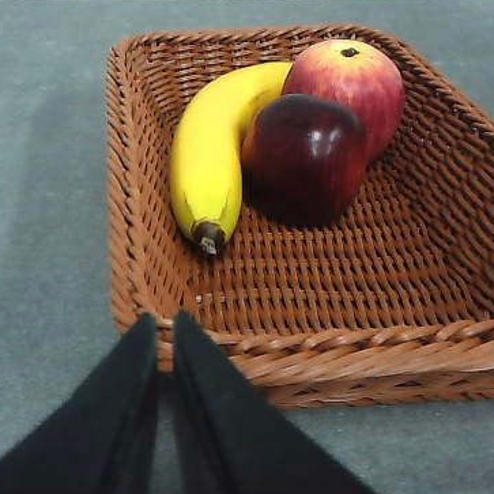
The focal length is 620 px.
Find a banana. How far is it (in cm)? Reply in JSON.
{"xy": [212, 155], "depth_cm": 30.9}
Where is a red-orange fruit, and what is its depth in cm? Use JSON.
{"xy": [349, 83], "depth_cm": 33.1}
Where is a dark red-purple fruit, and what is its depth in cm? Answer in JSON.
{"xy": [305, 158], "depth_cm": 29.5}
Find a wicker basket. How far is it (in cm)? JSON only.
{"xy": [455, 264], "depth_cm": 29.4}
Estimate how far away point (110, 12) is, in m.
0.66
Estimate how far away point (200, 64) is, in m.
0.42
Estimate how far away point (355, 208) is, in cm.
33.7
